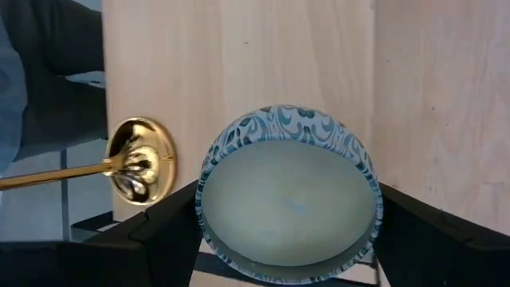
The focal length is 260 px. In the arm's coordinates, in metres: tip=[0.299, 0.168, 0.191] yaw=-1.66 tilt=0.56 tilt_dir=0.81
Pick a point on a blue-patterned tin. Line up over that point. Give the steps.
Blue-patterned tin: at (288, 195)
Spot straight below the gripper: (281, 188)
Gap right in the picture ≈ 0.012 m
Gap up in the picture ≈ 0.002 m
Picture right, in the arm's axes = (cos(yaw), sin(yaw)) = (cos(-1.66), sin(-1.66)) = (-0.089, -0.996)
Picture up, in the arm's axes = (-sin(yaw), cos(yaw)) = (0.996, -0.089)
Move = gap right × picture right + gap up × picture up = 0.012 × (-0.089, -0.996) + 0.002 × (0.996, -0.089) = (0.001, -0.012) m
Target = tip + move = (0.299, 0.168) + (0.001, -0.012) = (0.300, 0.156) m
Length of the move = √(0.001² + (-0.012)²) = 0.012 m
Lined up already (within 0.02 m)? 0.012 < 0.02, so yes
